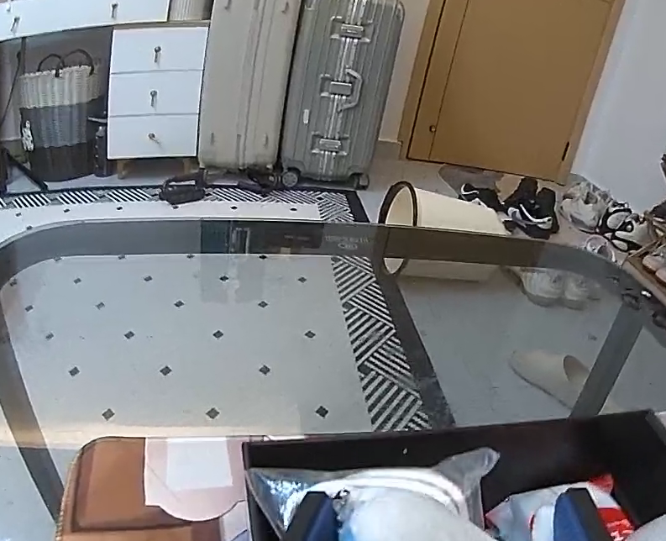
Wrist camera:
Checking: how far is point (443,105) from my camera right now, in meters?
2.3 meters

What depth does the camera see point (216,393) at, in meters?
0.3 meters

i need the depth for point (561,100)
In meters, please.
2.3 meters

In this picture, how far from the camera is point (369,34), in meters?
1.6 meters

Check whether the distance from the camera to point (297,124) exceeds 0.8 meters.
Yes

Report the point-to-point distance between point (561,100) and point (280,493). In meters, please.
2.6 meters

